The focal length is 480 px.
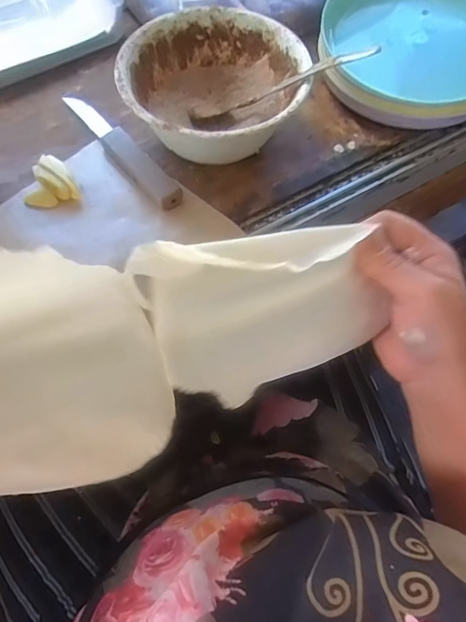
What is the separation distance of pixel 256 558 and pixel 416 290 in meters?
0.19

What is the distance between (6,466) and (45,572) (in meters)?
0.26

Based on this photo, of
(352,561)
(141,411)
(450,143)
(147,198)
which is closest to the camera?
(352,561)

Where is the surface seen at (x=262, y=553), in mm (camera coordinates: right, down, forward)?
(18, 152, 283)

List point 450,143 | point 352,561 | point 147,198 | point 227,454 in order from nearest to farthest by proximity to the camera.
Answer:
point 352,561 < point 147,198 < point 450,143 < point 227,454

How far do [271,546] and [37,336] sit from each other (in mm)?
191

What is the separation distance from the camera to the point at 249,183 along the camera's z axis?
1.410ft

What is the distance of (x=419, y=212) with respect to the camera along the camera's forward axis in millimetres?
529

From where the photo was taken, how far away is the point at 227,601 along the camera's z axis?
253 millimetres

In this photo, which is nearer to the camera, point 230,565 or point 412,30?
point 230,565

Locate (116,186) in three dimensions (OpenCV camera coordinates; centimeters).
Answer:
(-10.1, -10.5, 42.4)

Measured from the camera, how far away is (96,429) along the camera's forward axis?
26.6cm

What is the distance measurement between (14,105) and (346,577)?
1.609 feet

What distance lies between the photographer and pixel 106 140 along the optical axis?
44.4cm

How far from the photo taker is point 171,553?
313 mm

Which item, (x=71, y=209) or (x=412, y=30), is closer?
(x=71, y=209)

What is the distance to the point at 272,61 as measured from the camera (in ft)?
1.50

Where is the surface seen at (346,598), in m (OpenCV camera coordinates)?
(0.058, 0.145, 0.227)

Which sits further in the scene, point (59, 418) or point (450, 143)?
point (450, 143)

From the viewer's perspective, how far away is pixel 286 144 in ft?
1.49

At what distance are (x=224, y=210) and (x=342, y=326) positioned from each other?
16.0 centimetres

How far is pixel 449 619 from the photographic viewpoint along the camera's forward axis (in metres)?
0.20

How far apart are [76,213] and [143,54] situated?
5.80 inches
